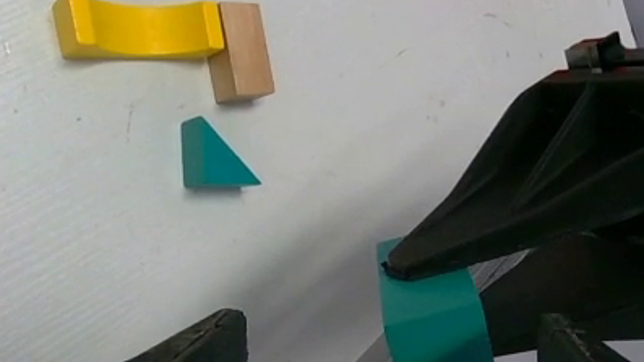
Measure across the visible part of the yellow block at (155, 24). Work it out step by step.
Real size ~ 7.9 cm
Opposite edges: (55, 24), (221, 24)
Apparent size = 221 - 55 = 166 px
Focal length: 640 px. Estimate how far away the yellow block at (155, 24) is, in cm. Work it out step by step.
Distance = focal length * real size / apparent size = 640 * 7.9 / 166 = 30.5 cm
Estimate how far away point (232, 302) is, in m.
0.370
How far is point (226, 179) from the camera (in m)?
0.341
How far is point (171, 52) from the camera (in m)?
0.331
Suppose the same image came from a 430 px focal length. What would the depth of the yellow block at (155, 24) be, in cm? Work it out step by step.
Distance = focal length * real size / apparent size = 430 * 7.9 / 166 = 20.5 cm
